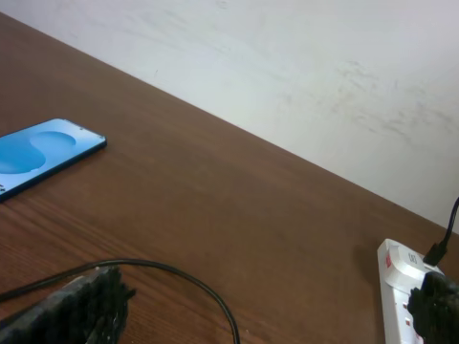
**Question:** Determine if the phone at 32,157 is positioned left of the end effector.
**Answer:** Yes.

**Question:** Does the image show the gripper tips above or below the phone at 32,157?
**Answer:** Below.

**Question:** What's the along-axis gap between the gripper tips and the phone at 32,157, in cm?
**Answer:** 23.2 centimeters.

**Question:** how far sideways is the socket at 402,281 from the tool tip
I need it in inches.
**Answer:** Right: 5.7 inches.

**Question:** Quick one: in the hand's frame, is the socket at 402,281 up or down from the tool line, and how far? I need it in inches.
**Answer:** Down: 7.5 inches.

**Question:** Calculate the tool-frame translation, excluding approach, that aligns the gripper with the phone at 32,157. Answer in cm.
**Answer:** Left: 26.1 centimeters, down: 5.2 centimeters.

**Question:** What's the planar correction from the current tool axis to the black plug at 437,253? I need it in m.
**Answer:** Right: 0.194 meters, down: 0.171 meters.

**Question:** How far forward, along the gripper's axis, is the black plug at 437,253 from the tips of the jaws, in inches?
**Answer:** 8.8 inches.

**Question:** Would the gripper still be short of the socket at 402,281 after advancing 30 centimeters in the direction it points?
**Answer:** No.

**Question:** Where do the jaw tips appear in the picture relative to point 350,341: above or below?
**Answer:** Above.

